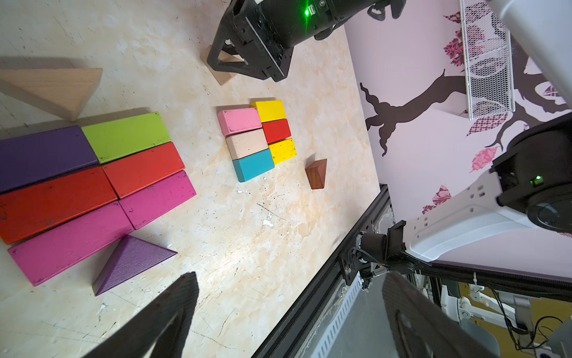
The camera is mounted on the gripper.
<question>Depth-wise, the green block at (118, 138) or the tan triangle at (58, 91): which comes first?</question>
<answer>the tan triangle</answer>
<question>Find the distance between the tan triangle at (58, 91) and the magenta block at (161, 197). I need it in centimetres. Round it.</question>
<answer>10 centimetres</answer>
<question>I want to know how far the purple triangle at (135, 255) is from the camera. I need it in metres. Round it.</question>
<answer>0.16 metres</answer>
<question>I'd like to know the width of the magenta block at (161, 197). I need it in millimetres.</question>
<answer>28 millimetres</answer>
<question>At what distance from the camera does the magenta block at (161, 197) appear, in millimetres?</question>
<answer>193 millimetres</answer>
